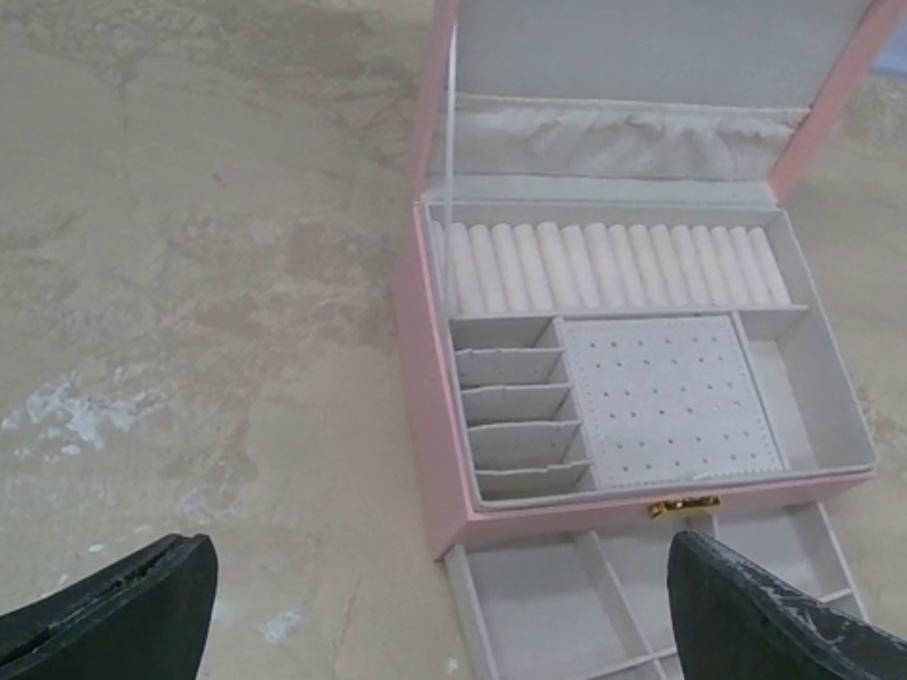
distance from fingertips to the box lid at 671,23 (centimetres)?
33.7
